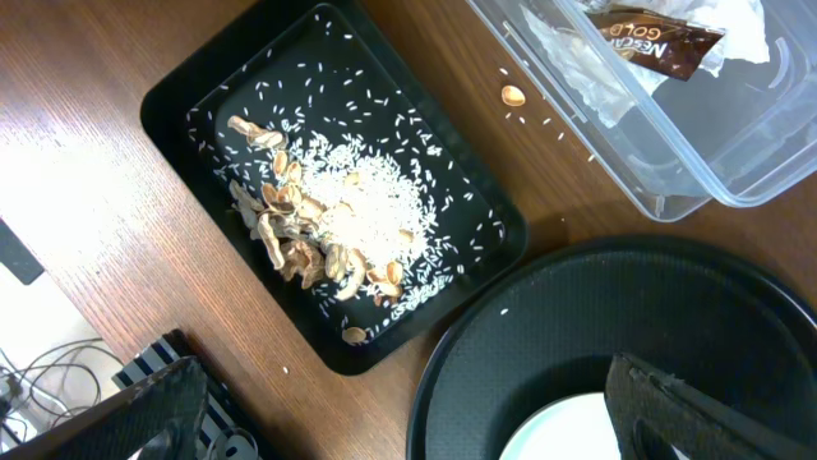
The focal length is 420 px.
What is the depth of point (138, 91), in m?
0.354
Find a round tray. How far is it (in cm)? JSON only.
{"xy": [654, 298], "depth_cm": 34.5}
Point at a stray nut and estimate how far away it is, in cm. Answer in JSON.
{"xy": [512, 93], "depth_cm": 34.3}
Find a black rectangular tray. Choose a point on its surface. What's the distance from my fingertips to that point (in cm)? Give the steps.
Where the fingertips would meet: at (405, 377), depth ≈ 9.5 cm
Black rectangular tray: at (271, 46), depth ≈ 34.4 cm
Forward = object depth − fingertip depth = 34.4 − 9.5 = 24.9 cm
Right of the fingertips ≈ -11.5 cm
Down from the fingertips ≈ -18.8 cm
Distance = √(forward² + right² + down²) = √(24.9² + (-11.5)² + (-18.8)²) = 33.3 cm
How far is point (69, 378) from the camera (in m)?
1.013
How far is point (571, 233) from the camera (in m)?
0.349
